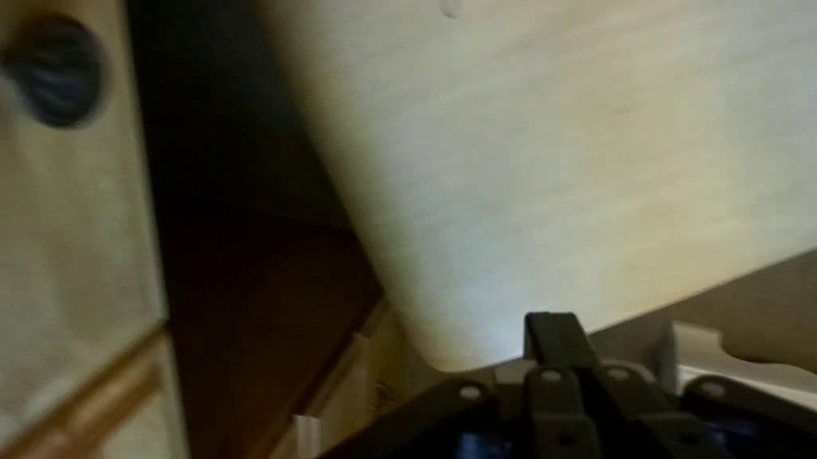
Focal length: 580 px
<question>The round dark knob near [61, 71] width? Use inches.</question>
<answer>I'd say 1.1 in.</answer>
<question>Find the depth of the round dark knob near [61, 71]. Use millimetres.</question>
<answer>The round dark knob near [61, 71] sits about 161 mm away.</answer>
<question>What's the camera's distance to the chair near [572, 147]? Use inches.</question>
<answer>That's 15.7 in.</answer>
